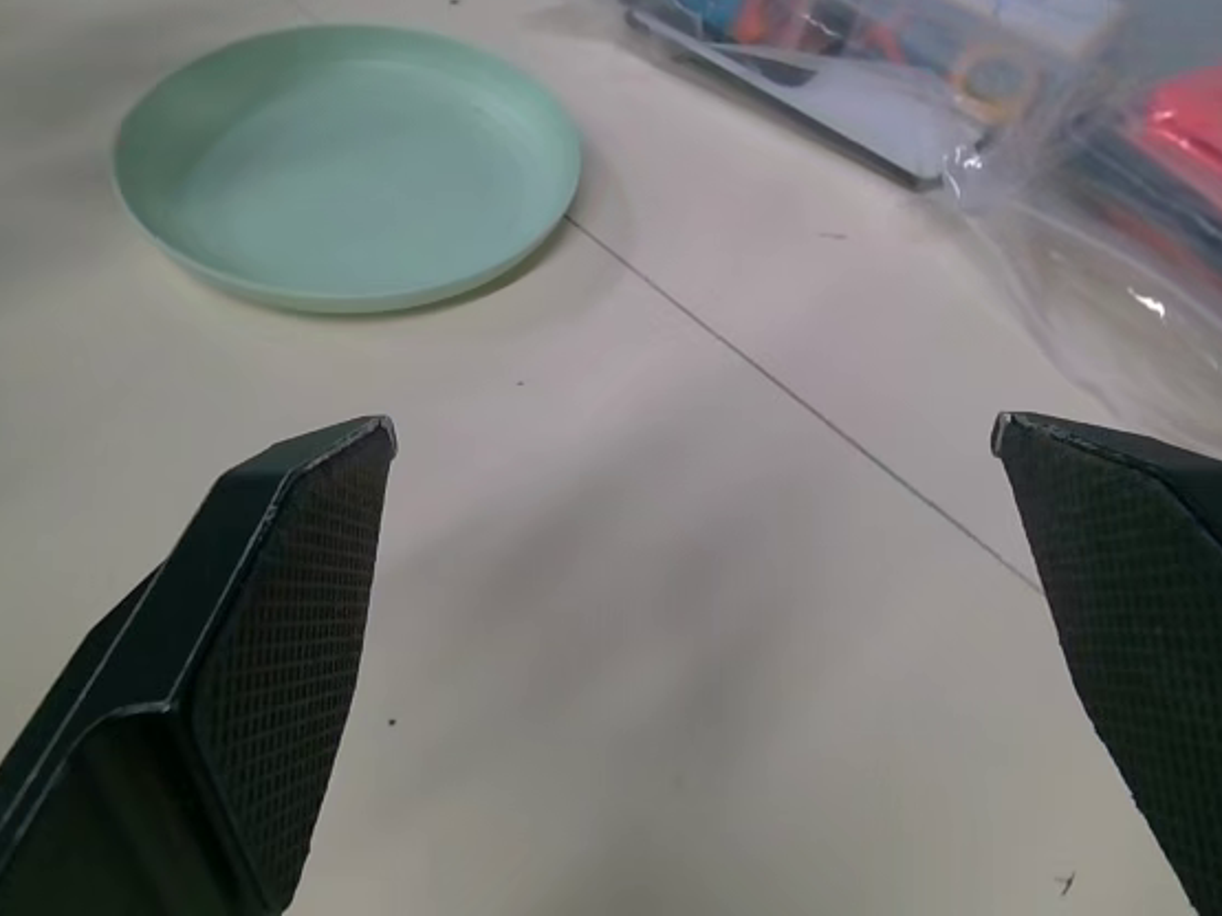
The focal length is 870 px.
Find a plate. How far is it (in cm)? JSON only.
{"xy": [351, 168], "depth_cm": 38.1}
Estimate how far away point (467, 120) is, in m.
0.411
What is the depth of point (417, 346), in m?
0.323
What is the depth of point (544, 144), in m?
0.415
